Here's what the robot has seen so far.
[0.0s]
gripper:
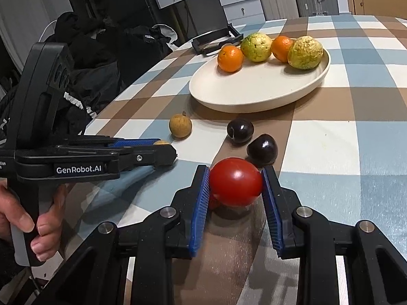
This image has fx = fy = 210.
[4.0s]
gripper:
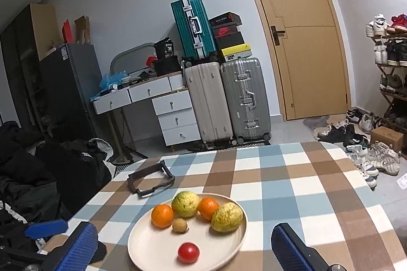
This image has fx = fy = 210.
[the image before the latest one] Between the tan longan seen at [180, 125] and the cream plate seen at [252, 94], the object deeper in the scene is the cream plate.
